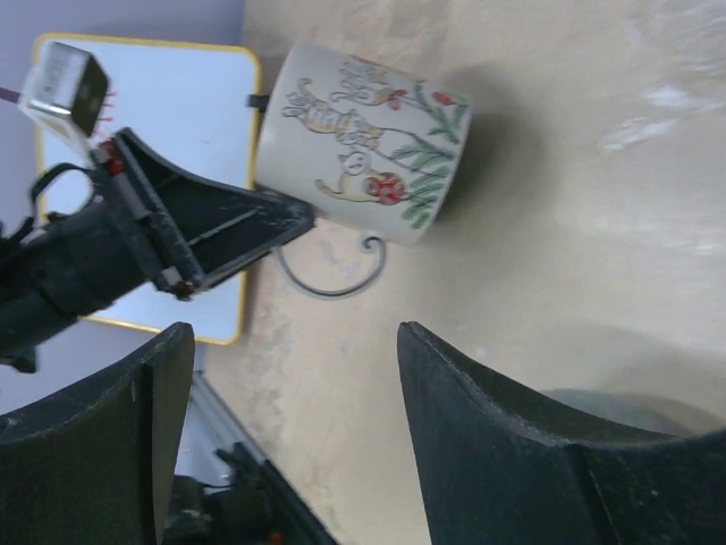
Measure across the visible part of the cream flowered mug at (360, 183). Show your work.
True size ~ 10.9 cm
Edge pixels: (258, 148), (436, 210)
Apparent size = sqrt((436 - 258)**2 + (210 - 148)**2) = 188 px
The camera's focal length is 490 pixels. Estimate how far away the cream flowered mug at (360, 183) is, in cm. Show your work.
Depth = focal length * true size / apparent size = 490 * 10.9 / 188 = 28.4 cm
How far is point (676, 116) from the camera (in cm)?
23.0
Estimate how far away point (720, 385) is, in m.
0.215
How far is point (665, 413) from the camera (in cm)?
23.3
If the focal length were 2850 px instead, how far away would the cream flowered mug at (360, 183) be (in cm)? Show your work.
Depth = focal length * true size / apparent size = 2850 * 10.9 / 188 = 165.2 cm
